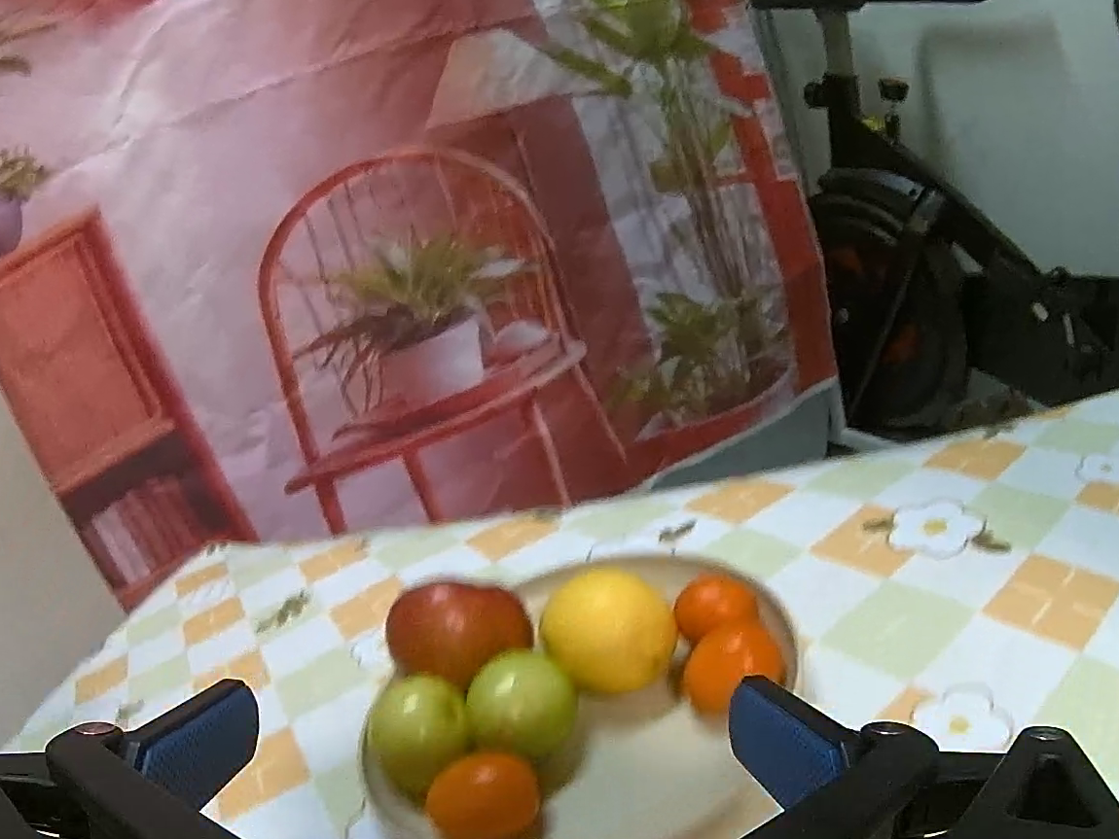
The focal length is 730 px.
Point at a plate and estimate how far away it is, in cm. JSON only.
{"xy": [648, 774], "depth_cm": 27.5}
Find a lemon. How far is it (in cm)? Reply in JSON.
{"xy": [610, 629], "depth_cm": 29.6}
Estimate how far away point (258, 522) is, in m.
0.928
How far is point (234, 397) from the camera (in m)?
0.872
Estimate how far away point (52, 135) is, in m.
0.682
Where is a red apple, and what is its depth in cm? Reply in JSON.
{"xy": [442, 629], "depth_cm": 32.5}
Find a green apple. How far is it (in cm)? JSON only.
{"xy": [523, 704], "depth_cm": 28.0}
